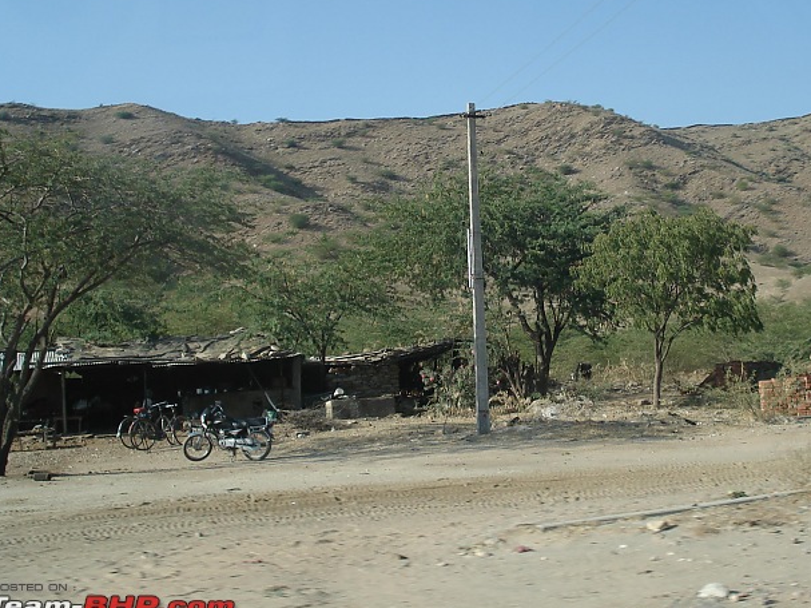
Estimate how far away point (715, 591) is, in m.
7.898
